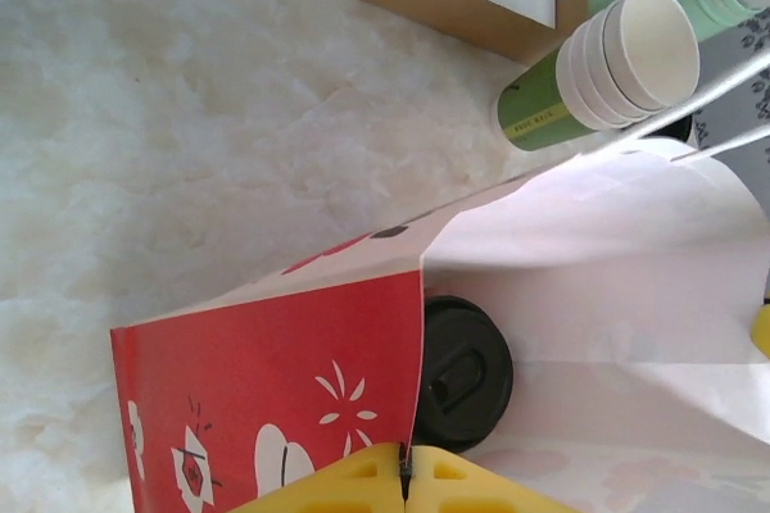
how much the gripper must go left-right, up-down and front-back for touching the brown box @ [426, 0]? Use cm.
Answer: right 1.6, up 10.3, forward 40.6
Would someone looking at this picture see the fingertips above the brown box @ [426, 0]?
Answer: no
